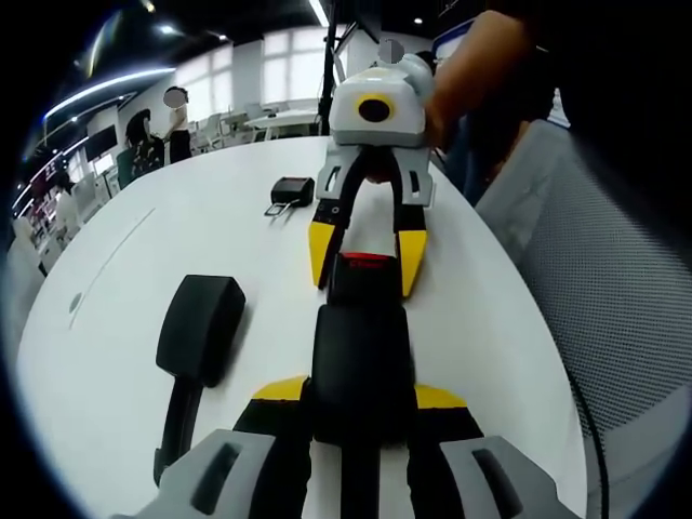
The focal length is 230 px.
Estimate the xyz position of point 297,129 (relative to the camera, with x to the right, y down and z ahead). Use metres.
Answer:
(-0.719, -1.783, 2.263)

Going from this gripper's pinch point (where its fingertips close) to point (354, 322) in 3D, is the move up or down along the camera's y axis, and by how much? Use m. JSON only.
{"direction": "up", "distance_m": 0.035}

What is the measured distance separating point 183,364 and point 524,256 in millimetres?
340

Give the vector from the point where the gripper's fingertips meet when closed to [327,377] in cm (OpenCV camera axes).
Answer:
(-1.8, -1.1, -1.6)

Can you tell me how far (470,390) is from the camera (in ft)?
0.395

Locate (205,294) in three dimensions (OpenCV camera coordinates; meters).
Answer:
(-0.101, 0.011, 0.128)

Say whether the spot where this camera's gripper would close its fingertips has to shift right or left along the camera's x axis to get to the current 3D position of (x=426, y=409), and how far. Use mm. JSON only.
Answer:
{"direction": "right", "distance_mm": 25}

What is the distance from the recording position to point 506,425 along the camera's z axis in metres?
0.100

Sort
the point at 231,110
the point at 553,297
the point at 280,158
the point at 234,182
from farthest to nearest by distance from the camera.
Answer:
the point at 231,110
the point at 280,158
the point at 234,182
the point at 553,297

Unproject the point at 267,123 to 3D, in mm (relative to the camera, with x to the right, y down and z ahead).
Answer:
(-765, -1306, 1511)

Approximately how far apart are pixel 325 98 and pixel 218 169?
671mm

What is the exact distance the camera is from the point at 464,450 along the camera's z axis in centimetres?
5.0

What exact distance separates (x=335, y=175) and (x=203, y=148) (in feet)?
14.089

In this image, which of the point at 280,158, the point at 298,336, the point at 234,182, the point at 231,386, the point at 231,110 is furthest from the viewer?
the point at 231,110

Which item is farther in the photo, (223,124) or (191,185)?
(223,124)

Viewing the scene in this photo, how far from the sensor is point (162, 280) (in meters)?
0.174

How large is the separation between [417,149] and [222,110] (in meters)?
4.484

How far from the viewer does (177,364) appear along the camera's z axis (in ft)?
0.321

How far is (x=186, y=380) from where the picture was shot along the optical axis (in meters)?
0.107

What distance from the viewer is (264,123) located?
4.952ft

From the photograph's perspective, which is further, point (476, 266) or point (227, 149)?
point (227, 149)

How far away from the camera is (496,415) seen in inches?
4.17

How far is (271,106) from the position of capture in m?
2.886

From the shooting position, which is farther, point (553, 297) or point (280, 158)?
point (280, 158)

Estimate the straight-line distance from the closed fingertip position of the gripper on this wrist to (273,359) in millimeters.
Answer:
61

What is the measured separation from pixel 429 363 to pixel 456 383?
2.3 centimetres

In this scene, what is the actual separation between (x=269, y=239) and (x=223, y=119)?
439.4 centimetres
